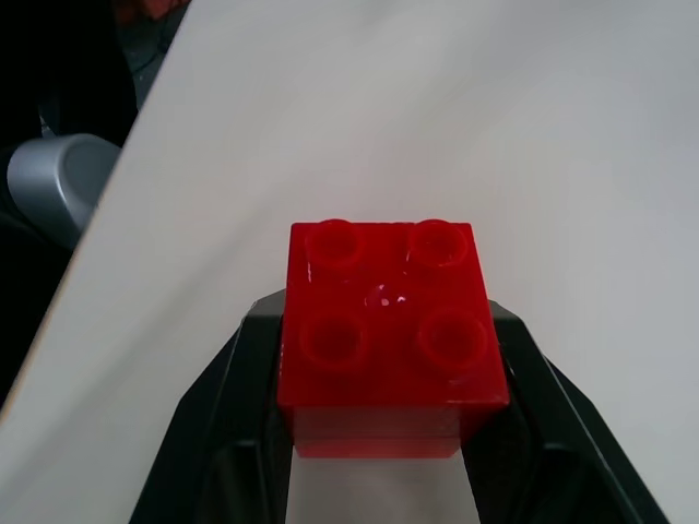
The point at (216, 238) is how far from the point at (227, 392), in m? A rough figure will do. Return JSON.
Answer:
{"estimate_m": 0.08}
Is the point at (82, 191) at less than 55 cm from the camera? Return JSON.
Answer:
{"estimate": true}
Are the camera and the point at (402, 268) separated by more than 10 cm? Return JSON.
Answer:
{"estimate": false}
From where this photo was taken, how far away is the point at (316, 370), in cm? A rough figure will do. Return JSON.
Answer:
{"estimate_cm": 6}
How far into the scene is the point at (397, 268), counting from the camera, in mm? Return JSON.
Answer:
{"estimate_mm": 72}
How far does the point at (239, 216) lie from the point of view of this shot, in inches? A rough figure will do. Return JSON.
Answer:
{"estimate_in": 6}
